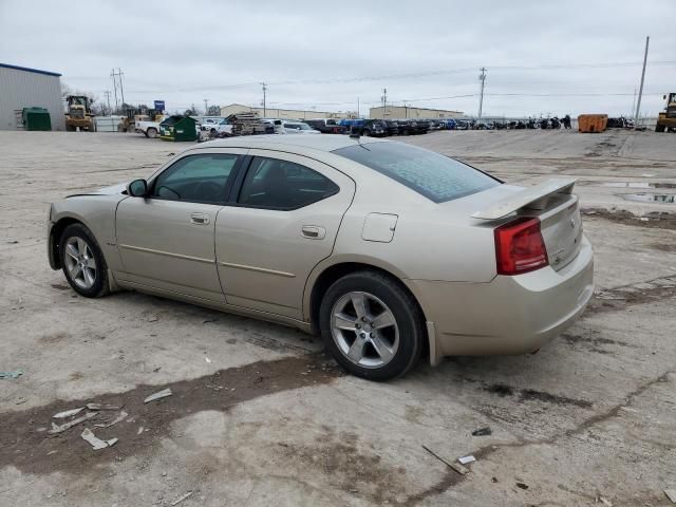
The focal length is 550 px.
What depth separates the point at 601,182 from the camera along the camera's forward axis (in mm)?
15234

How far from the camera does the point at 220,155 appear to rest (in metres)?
4.21

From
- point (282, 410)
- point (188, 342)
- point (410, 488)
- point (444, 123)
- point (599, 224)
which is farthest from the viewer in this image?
point (444, 123)

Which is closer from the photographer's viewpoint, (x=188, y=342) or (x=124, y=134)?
(x=188, y=342)

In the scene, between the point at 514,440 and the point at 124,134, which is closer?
the point at 514,440

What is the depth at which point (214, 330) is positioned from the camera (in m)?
4.36

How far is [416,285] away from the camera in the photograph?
3123mm

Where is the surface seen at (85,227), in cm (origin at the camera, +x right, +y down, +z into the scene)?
(-231, -24, 499)

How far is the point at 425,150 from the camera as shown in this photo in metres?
4.44

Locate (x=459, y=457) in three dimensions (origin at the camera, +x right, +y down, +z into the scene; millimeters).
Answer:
(607, 1018, 2721)

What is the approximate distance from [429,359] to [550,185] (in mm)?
1377

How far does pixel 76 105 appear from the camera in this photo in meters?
55.3

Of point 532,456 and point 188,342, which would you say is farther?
point 188,342

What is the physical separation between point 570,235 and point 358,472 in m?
1.98

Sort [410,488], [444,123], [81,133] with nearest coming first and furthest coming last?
[410,488] → [81,133] → [444,123]

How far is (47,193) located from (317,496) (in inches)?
477

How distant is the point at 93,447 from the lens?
284 cm

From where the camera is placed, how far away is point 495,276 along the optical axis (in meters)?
2.93

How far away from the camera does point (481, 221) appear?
3025mm

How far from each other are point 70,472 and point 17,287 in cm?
347

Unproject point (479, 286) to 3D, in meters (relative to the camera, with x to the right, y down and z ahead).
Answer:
(0.77, 0.18, 2.97)

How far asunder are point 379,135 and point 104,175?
3085cm

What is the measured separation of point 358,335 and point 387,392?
39cm
